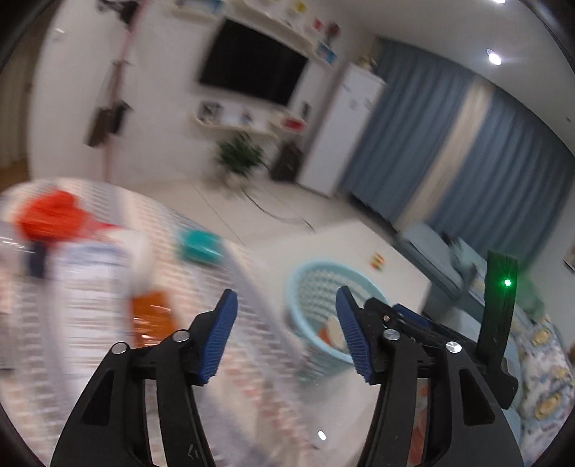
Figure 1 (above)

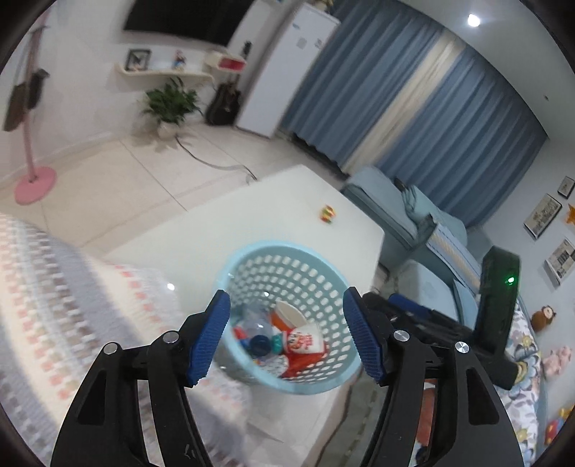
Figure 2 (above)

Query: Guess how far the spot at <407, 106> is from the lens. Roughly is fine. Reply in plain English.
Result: Approximately 1.77 metres.
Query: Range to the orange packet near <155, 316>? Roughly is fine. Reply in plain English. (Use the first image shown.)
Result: 0.17 metres or so.
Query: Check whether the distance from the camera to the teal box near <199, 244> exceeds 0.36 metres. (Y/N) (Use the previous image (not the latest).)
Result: N.
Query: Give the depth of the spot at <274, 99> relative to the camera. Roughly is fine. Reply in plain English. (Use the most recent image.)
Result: That's 2.02 metres.
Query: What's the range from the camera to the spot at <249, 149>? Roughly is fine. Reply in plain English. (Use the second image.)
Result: 2.04 metres.
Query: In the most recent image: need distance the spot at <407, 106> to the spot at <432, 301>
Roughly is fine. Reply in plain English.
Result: Best guess: 1.96 metres.
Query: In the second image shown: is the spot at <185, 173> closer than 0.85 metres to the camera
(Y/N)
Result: N.
